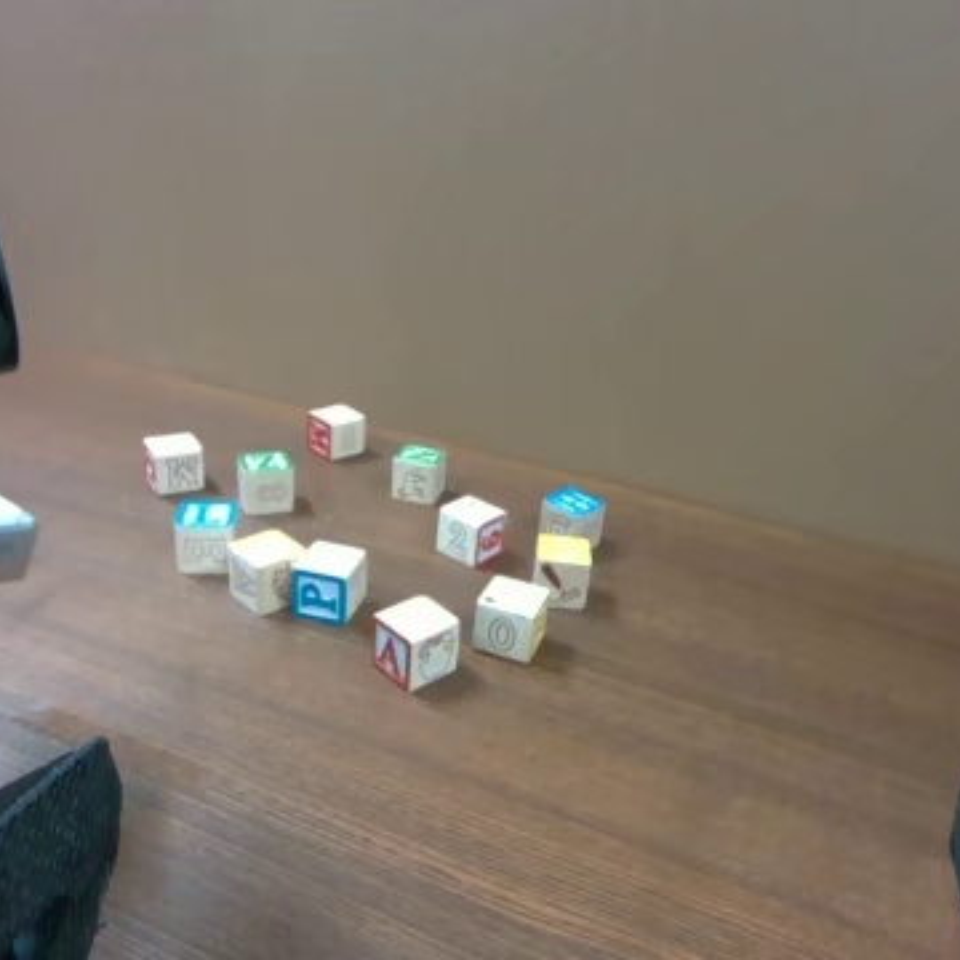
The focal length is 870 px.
**Question:** Could you tell me whether the cream cube near column 508, row 630 would fit into a gap 2 centimetres wide? Reply YES or NO.
**Answer:** NO

**Question:** What's the grasp width for the numeral cube near column 414, row 625 (centimetres)?
**Answer:** About 3.7 centimetres

**Question:** How far away does the numeral cube near column 414, row 625 sit from the point where this was shot (centimetres)?
**Answer:** About 40.1 centimetres

